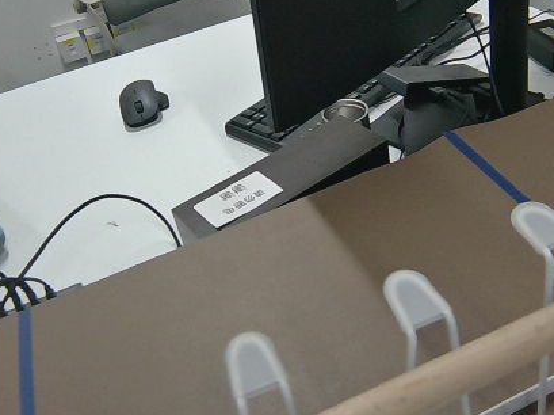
> From the viewpoint of someone looking out from the camera, is the computer mouse on their left or right?
left
> After the wrist spins the camera 360 degrees about its viewing axis, where does the computer mouse appear, right or left?
left
